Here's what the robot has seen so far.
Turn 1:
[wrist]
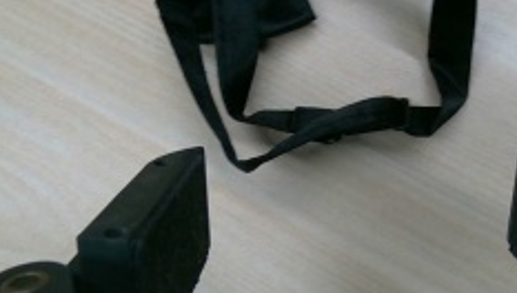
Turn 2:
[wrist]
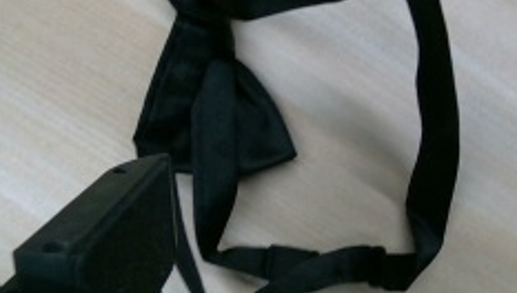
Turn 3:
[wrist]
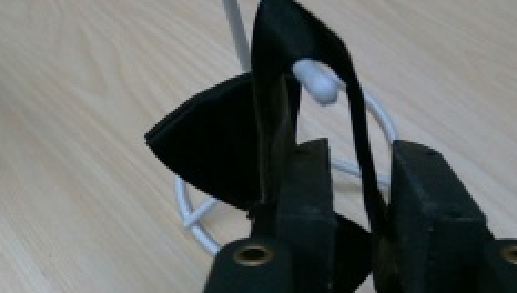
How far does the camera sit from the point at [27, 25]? 37.8 cm
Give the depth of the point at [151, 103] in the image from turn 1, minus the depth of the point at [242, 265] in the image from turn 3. 11.2 cm
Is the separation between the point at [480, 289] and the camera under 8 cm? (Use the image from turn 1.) No
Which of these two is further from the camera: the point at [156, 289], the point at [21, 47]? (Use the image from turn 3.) The point at [21, 47]
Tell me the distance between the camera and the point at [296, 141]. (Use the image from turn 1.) 14.6 cm
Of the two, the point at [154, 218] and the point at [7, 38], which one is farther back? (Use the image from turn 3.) The point at [7, 38]
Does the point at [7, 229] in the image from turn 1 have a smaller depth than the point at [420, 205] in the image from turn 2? No
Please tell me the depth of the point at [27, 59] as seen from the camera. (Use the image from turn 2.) 18.5 cm
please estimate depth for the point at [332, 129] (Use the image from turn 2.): 17.0 cm
